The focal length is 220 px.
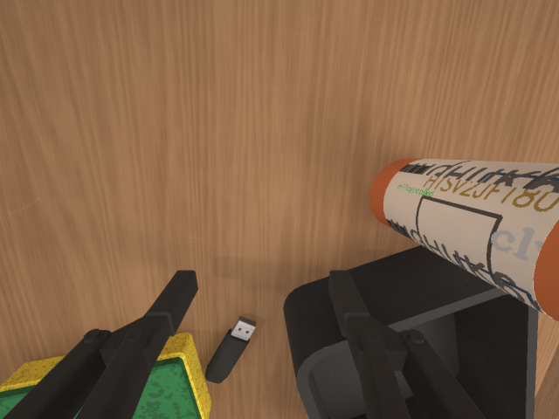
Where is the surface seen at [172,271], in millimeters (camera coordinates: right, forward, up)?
(-64, 130, -37)

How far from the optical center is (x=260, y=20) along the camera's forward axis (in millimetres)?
103

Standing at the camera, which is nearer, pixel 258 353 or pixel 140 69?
pixel 140 69

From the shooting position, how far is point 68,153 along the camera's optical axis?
108 millimetres

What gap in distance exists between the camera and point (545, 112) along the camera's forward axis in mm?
130

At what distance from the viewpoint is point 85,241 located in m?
0.120

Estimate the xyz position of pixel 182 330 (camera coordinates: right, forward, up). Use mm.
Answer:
(-62, 141, -78)

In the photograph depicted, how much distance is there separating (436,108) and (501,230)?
9.1 centimetres

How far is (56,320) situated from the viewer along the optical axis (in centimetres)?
13.0

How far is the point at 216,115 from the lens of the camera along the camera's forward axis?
111mm

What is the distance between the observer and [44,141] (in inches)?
4.17

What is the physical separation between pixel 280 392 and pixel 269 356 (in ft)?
0.117

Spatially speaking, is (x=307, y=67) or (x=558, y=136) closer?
(x=307, y=67)

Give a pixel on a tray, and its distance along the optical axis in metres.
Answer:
[407, 299], 0.107 metres

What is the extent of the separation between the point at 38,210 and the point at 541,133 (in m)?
0.290

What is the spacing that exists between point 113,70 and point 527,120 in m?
0.228

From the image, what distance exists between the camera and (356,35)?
109 mm

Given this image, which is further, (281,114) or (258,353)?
(258,353)

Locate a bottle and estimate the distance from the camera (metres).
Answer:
[480,220], 0.067 metres

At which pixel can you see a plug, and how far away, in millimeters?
(230,350), 138 millimeters
